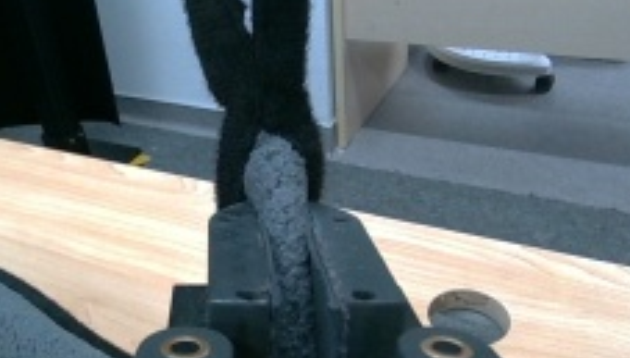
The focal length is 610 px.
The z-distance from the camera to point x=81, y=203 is 1.7ft.
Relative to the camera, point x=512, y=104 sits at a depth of 6.2ft.
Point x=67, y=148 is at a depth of 5.5ft.
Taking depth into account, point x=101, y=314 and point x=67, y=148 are 4.6ft apart.
